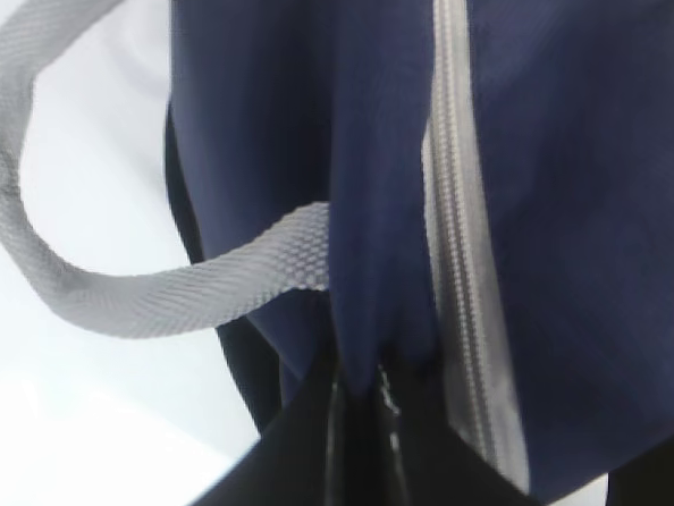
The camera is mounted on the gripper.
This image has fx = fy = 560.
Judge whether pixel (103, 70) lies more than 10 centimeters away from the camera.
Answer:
yes
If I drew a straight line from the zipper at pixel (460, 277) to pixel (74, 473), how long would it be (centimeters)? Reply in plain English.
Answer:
The Euclidean distance from the zipper at pixel (460, 277) to pixel (74, 473) measures 27.5 centimeters.
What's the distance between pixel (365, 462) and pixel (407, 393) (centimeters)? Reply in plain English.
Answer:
Pixel (407, 393) lies at a distance from pixel (365, 462) of about 1.4 centimeters.
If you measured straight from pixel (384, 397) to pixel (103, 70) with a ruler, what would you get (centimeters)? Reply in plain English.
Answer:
The vector from pixel (384, 397) to pixel (103, 70) has a length of 32.6 centimeters.
